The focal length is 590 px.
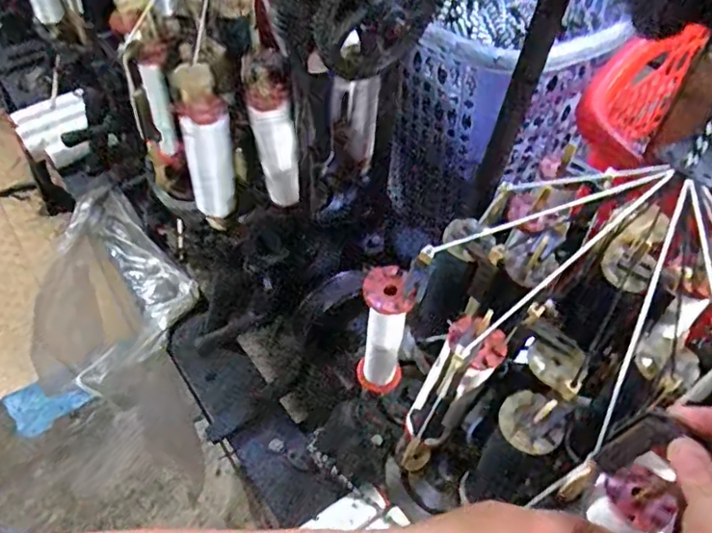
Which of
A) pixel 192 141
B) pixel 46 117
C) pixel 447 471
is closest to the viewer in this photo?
pixel 447 471

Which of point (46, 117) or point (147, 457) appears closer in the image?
point (46, 117)

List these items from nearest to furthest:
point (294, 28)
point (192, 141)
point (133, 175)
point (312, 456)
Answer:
point (294, 28)
point (192, 141)
point (312, 456)
point (133, 175)

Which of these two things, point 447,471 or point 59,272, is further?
point 59,272

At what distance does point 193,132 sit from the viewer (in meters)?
0.598

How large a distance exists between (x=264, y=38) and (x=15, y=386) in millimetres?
1253

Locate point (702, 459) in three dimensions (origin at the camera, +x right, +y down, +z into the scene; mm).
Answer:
(175, 97, 311)

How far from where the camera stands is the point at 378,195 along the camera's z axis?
772 millimetres

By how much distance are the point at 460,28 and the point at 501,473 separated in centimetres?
52.1

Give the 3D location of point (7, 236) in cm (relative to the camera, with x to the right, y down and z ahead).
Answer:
(-111.1, -9.7, 183.3)

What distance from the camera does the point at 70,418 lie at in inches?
56.06

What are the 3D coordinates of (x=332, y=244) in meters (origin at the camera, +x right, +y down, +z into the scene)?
(-0.030, -0.028, 0.762)

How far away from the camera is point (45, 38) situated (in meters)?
0.973

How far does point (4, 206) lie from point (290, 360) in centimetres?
148.4

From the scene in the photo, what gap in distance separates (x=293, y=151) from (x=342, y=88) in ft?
0.315

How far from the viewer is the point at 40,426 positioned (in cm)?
144.6

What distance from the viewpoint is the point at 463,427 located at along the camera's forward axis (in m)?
0.545

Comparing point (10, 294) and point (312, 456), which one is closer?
point (312, 456)

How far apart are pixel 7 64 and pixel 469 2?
41.92 inches

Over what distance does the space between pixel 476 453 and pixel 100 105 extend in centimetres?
83.8

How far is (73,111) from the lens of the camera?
3.468 ft

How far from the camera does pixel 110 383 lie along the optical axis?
85.5 centimetres

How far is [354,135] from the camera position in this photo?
70.8 centimetres
